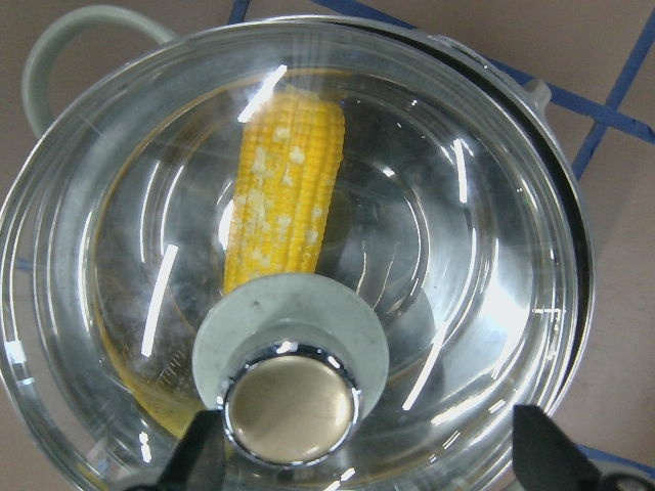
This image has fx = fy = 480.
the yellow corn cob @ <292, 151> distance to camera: 225 millimetres
